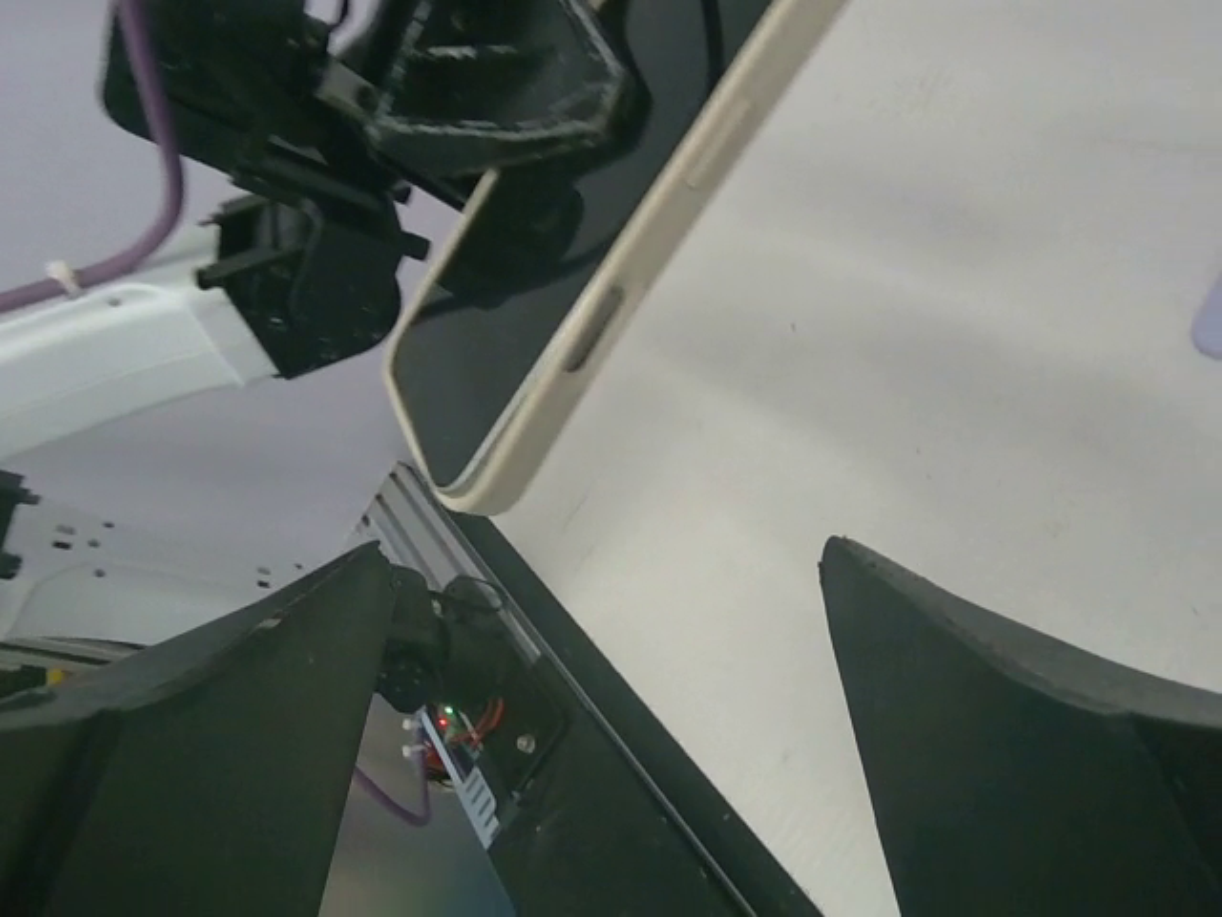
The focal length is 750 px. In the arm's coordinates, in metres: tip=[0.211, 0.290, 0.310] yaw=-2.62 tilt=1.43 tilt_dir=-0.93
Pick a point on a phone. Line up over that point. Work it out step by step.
Phone: pixel (562, 239)
Where the gripper would land: (1014, 742)
Gap right in the picture ≈ 0.008 m (as if seen from straight overhead; perspective puts the point's pixel left of the landing spot)
Gap up in the picture ≈ 0.062 m
Picture right, in the arm's axes = (cos(yaw), sin(yaw)) = (cos(-2.62), sin(-2.62)) = (-0.867, -0.498)
Picture up, in the arm's axes = (-sin(yaw), cos(yaw)) = (0.498, -0.867)
Move = gap right × picture right + gap up × picture up = 0.008 × (-0.867, -0.498) + 0.062 × (0.498, -0.867) = (0.024, -0.058) m
New position = tip + move = (0.211, 0.290) + (0.024, -0.058) = (0.235, 0.232) m
Distance to move = √(0.024² + (-0.058)²) = 0.063 m
Lined up before the move (within 0.02 m)? 0.063 ≥ 0.02, so no
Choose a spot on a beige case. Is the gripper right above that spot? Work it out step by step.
Beige case: pixel (684, 199)
Where the gripper would land: (1014, 742)
Gap right in the picture ≈ 0.038 m (as if seen from straight overhead; perspective puts the point's pixel left of the landing spot)
Gap up in the picture ≈ 0.054 m
Picture right, in the arm's axes = (cos(yaw), sin(yaw)) = (cos(-2.62), sin(-2.62)) = (-0.867, -0.498)
Picture up, in the arm's axes = (-sin(yaw), cos(yaw)) = (0.498, -0.867)
Move = gap right × picture right + gap up × picture up = 0.038 × (-0.867, -0.498) + 0.054 × (0.498, -0.867) = (-0.006, -0.066) m
New position = tip + move = (0.211, 0.290) + (-0.006, -0.066) = (0.205, 0.224) m
Distance to move = √((-0.006)² + (-0.066)²) = 0.066 m
Lined up (within 0.02 m)? 0.066 ≥ 0.02, so no
